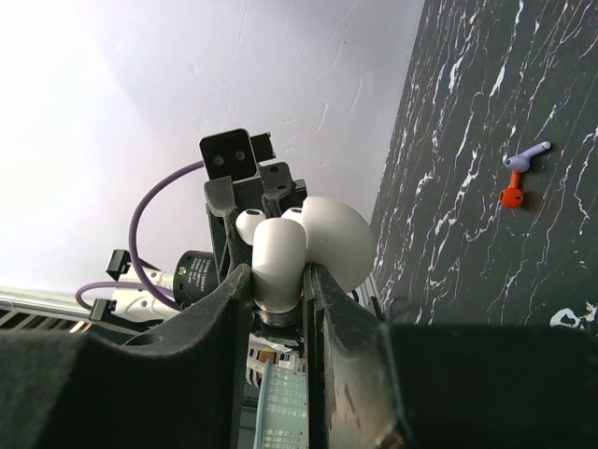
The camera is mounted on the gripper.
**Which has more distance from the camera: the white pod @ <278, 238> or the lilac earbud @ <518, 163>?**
The lilac earbud.

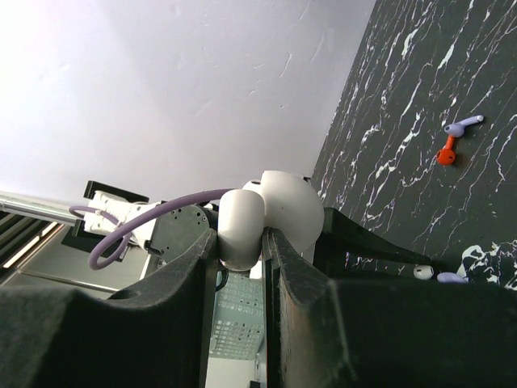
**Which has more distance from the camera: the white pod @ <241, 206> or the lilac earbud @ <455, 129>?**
The lilac earbud.

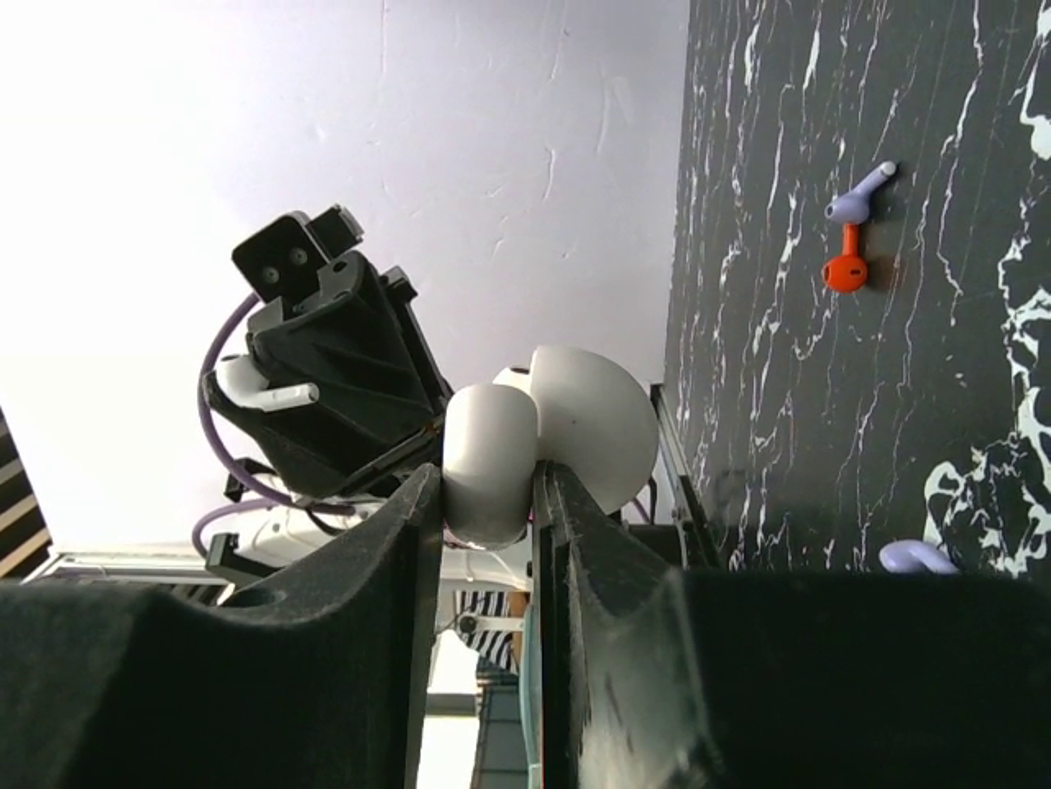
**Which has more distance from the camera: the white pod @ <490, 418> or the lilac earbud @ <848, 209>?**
The lilac earbud.

